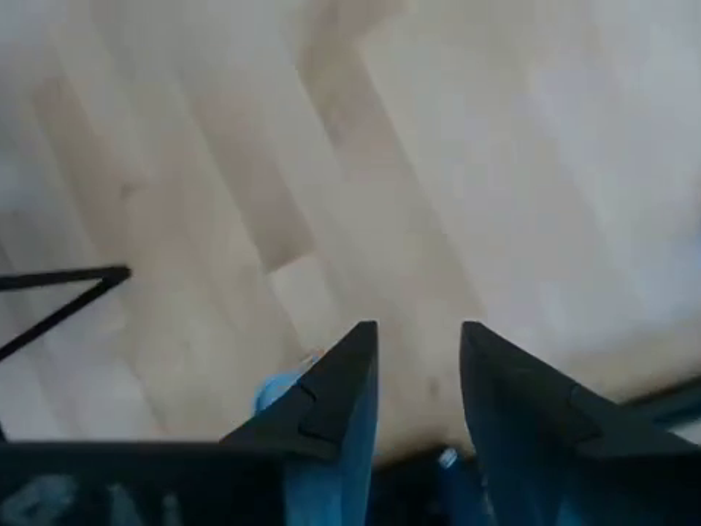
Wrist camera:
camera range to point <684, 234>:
294 mm
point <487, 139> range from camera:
325 mm
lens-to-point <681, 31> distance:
285 mm
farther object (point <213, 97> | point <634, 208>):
Point <213, 97>
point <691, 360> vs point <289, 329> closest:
Point <691, 360>
